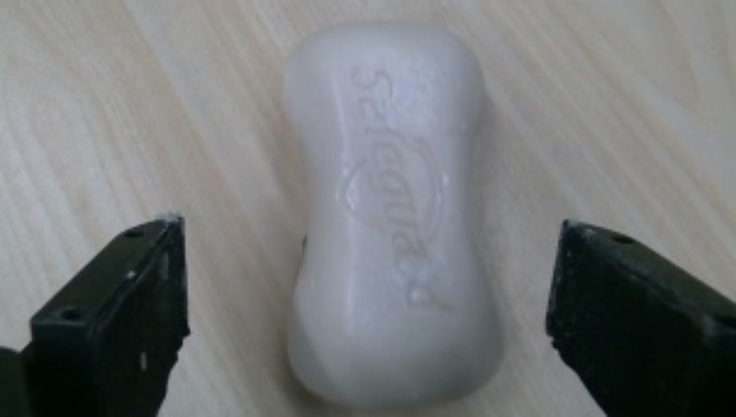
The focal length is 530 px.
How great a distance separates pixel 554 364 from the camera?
0.488ft

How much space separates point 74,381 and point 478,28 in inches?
5.63

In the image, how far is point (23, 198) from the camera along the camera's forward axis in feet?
0.450

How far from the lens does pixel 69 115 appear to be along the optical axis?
143 millimetres

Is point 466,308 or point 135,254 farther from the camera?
point 466,308

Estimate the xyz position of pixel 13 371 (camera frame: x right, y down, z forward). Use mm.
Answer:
(-41, 19, 57)

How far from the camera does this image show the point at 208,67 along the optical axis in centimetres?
15.0

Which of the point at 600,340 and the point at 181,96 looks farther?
the point at 181,96

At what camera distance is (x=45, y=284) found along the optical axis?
134 mm

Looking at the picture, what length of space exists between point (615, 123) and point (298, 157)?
93 millimetres

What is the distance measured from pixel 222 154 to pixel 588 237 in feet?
0.318

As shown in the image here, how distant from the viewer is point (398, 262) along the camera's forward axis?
119 mm

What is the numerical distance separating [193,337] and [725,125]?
6.51 inches

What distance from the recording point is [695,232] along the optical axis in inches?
6.32

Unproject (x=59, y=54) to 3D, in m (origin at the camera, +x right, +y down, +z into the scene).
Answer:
(-0.090, -0.045, 0.145)

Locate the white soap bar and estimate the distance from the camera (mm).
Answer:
[393,210], 122 mm

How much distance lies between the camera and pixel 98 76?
0.478ft

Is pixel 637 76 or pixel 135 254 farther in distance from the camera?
pixel 637 76
